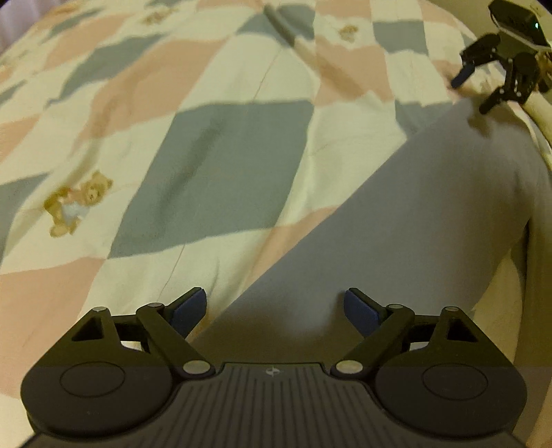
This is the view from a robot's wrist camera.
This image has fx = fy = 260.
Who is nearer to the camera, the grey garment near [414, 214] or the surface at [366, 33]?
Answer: grey garment near [414, 214]
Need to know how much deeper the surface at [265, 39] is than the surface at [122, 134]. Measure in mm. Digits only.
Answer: 54
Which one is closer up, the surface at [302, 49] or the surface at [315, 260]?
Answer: surface at [315, 260]
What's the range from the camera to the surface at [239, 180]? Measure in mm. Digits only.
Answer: 192
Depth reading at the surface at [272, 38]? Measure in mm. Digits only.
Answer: 249
